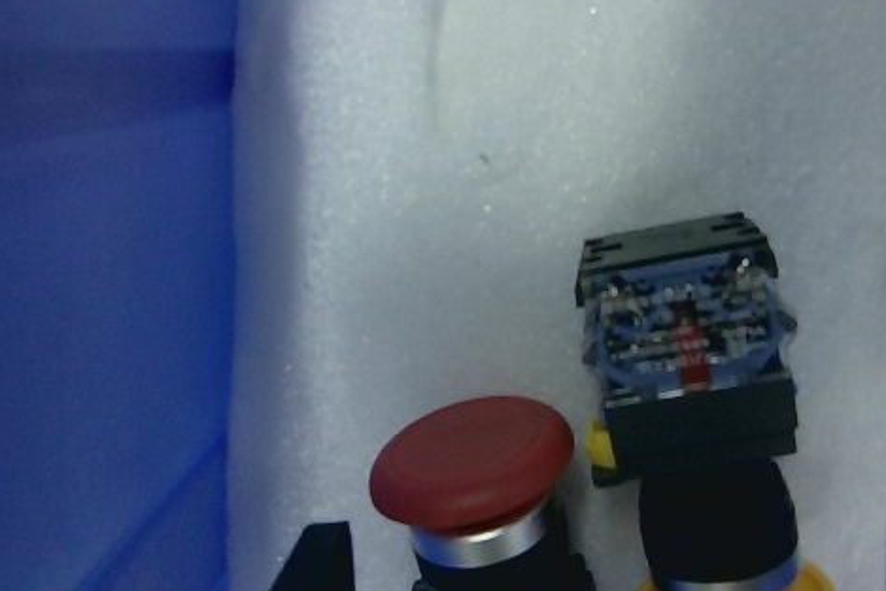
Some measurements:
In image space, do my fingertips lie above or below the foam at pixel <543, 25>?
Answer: below
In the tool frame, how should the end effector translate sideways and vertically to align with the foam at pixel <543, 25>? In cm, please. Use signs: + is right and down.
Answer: [-1.3, -9.7]
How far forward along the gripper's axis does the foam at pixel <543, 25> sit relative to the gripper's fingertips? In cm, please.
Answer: 4.1
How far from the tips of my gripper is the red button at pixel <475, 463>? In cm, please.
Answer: 3.3
